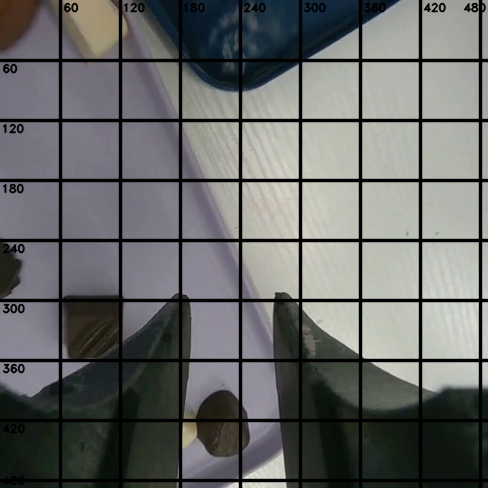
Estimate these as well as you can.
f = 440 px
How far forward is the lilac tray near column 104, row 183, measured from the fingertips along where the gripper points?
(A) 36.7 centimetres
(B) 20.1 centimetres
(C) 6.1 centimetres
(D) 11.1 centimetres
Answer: (C) 6.1 centimetres
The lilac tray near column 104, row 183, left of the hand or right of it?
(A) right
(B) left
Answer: (B) left
